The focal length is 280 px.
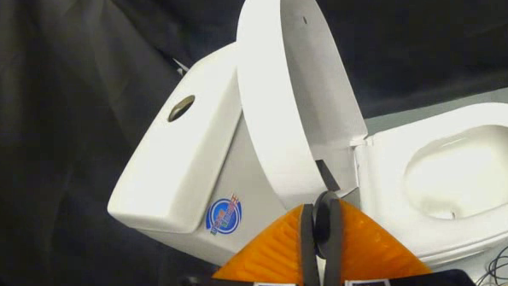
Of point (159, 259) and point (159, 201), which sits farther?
point (159, 259)

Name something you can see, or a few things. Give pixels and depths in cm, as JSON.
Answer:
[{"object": "open bowl", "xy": [471, 171], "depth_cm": 43.1}, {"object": "cistern", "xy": [185, 153], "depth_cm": 27.7}, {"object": "round flush button", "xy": [181, 108], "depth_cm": 36.8}]

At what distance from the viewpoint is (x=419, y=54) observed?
2.998ft

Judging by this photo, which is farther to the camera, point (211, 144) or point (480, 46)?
point (480, 46)

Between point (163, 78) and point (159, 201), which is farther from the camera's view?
point (163, 78)

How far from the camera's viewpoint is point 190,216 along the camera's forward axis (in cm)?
24.8

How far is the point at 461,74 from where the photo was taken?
37.25 inches

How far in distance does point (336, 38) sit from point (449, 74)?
0.57 m

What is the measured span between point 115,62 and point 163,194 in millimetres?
893

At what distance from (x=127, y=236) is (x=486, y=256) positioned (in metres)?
1.15

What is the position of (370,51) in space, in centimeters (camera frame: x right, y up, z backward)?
(44.2, 40.2, -95.7)

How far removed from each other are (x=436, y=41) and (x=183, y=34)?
3.396 feet

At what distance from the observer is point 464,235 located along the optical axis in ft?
1.01

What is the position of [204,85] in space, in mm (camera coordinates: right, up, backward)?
(-73, 91, -389)

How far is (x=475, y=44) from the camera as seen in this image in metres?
0.79

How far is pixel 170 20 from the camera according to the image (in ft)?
3.29

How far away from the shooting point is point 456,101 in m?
1.07

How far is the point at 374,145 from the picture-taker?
20.03 inches
